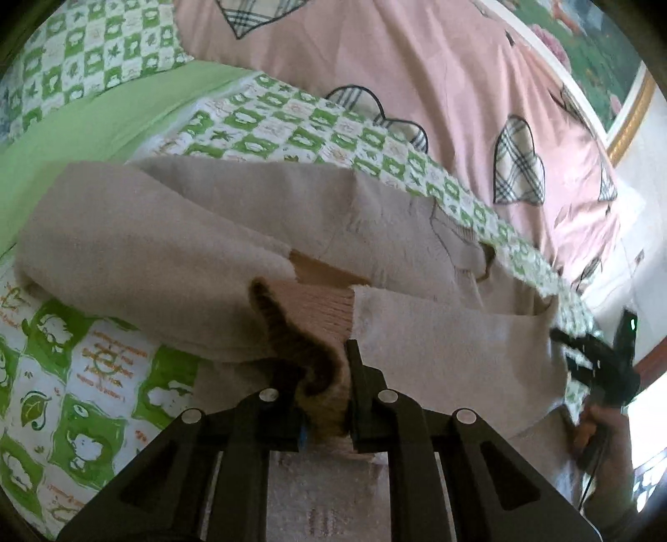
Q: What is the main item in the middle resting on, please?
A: It is resting on bedding with a green and white checked pattern of small cartoon animals.
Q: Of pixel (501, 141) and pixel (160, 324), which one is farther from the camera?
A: Pixel (501, 141).
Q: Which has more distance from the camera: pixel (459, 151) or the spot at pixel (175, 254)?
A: Pixel (459, 151).
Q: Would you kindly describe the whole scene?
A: A grey-beige knit garment with a brown ribbed cuff lies partly folded on patterned bedding, with black gripper jaws in front of the cuff. Pink fabric with plaid hearts and part of a framed picture are behind it. At the right, a hand is holding a second black device.
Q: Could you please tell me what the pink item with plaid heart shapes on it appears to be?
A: Pink bedding or fabric
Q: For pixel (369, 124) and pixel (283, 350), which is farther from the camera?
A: Pixel (369, 124).
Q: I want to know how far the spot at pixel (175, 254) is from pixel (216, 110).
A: 24.1 centimeters.
